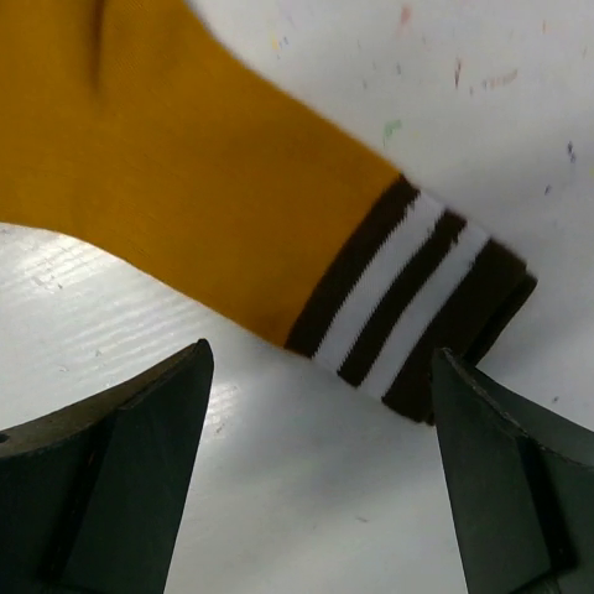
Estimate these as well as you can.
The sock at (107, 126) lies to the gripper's left.
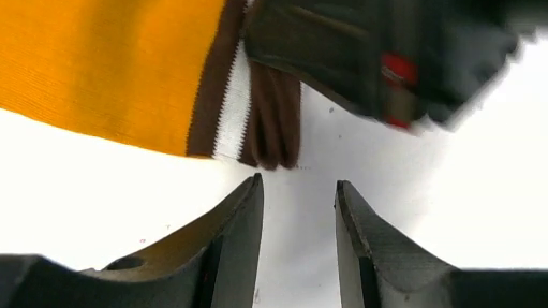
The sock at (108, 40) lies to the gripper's left.
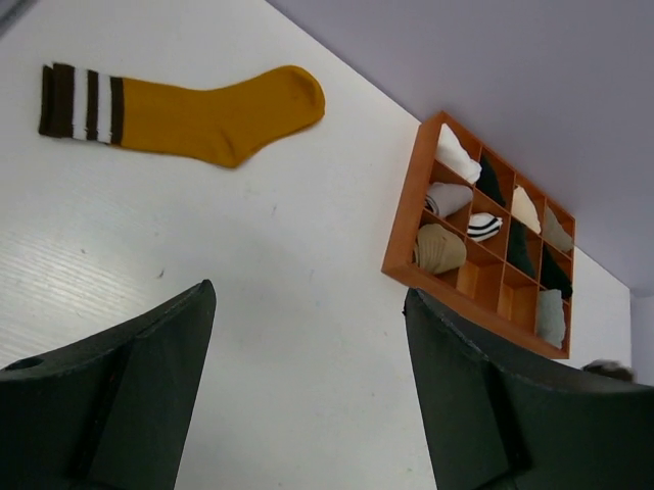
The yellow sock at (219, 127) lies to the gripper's left.
